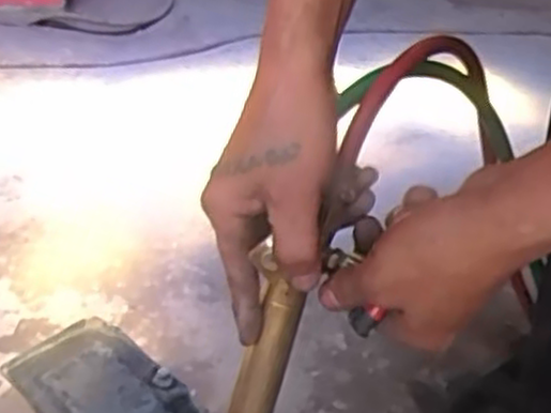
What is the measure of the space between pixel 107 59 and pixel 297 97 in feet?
4.659

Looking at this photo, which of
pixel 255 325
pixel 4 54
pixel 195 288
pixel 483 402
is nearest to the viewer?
pixel 255 325

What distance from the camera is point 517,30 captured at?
7.281 ft

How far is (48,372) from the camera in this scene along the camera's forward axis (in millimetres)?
696

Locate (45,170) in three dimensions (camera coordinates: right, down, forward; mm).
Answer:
(-404, -63, 1325)

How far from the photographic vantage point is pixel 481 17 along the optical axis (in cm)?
225.5

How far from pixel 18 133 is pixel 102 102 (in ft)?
0.691

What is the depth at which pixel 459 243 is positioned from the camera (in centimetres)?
35.5

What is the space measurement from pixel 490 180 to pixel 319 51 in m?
0.113

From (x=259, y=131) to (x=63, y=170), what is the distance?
3.268 feet

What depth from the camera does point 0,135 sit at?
139.8 centimetres

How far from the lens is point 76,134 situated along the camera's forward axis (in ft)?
4.847

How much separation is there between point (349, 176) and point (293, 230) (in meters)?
0.059

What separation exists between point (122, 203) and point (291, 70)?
0.871 meters

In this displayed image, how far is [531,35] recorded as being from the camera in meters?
2.193

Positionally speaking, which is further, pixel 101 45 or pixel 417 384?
pixel 101 45

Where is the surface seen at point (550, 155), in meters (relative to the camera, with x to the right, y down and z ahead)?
(0.116, -0.022, 0.334)

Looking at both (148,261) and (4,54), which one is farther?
(4,54)

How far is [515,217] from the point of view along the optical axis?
33.9 centimetres

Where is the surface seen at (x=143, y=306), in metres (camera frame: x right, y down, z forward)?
(-0.173, 0.130, 1.008)

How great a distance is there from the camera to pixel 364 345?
972 millimetres

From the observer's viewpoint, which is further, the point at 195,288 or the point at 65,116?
the point at 65,116

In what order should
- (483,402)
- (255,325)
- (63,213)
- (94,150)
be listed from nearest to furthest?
1. (255,325)
2. (483,402)
3. (63,213)
4. (94,150)
